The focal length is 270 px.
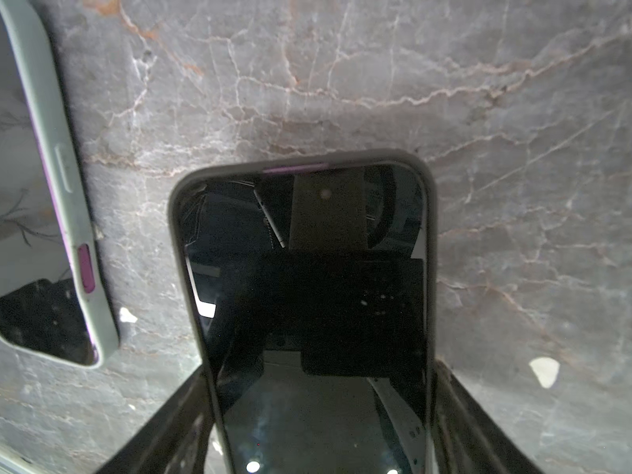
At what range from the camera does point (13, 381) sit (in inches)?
7.02

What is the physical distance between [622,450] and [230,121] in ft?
0.589

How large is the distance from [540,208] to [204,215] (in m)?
0.104

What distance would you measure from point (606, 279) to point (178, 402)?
13.0cm

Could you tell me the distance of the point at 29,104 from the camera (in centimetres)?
9.6

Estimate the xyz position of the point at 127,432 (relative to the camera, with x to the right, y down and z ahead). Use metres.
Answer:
(-0.112, 0.109, 0.166)

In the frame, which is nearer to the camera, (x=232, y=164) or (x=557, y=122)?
(x=557, y=122)

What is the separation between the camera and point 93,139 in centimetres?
10.8

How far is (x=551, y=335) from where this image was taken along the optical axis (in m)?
0.091

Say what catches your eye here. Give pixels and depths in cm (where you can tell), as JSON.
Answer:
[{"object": "dark grey case", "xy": [362, 155]}, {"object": "grey marble-look table", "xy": [546, 205], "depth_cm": 7.9}, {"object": "purple phone", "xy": [312, 311]}]

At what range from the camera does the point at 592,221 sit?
7.8 centimetres

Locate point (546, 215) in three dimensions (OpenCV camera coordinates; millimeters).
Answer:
(70, -6, 80)

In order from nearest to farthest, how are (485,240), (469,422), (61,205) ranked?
(469,422), (485,240), (61,205)

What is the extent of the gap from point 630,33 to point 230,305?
0.426 ft

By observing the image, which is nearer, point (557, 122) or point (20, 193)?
point (557, 122)

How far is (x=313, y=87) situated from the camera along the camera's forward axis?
0.274ft

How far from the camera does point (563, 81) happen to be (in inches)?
2.72

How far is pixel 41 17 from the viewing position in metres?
0.098
